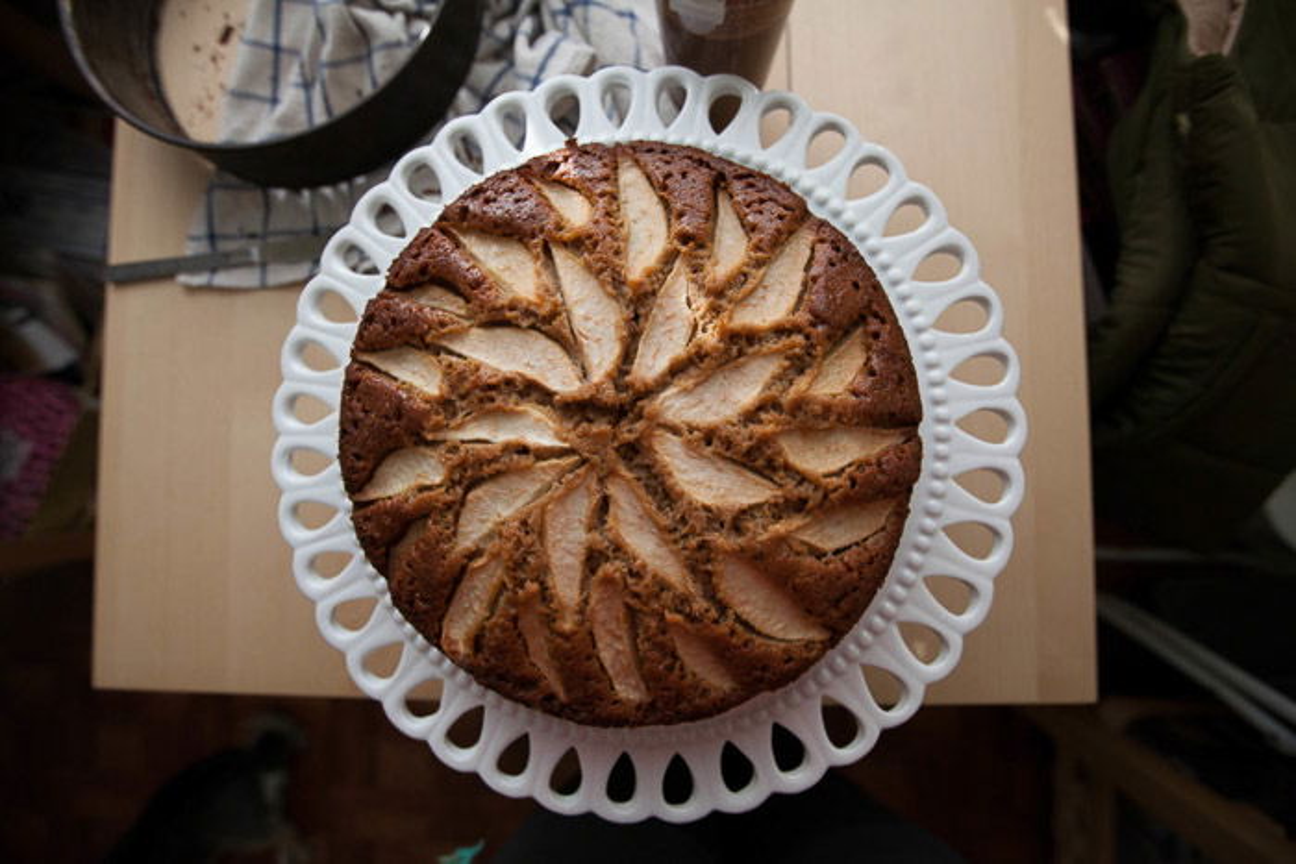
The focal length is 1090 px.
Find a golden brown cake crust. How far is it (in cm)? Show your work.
Position in the image: (628, 432)
Edges: (506, 176), (756, 692)
Apparent span = √((756 − 506)² + (692 − 176)²) = 573 px
Physical span ≈ 22.7 cm
Distance = focal length × physical span / apparent span = 1090 × 22.7 / 573 = 43.2 cm
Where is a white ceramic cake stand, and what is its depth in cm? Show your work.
Position in the image: (928, 500)
Edges: (511, 95), (806, 783)
Apparent span = √((806 − 511)² + (783 − 95)²) = 749 px
Physical span ≈ 31.8 cm
Distance = focal length × physical span / apparent span = 1090 × 31.8 / 749 = 46.3 cm
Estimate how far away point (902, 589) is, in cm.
45.8
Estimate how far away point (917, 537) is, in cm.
45.9
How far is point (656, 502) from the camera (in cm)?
42.7
